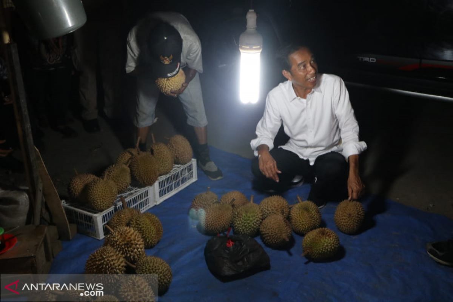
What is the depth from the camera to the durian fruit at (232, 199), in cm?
288.6
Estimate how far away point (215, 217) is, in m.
2.77
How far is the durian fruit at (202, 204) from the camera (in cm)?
293.9
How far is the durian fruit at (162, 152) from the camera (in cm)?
317.6
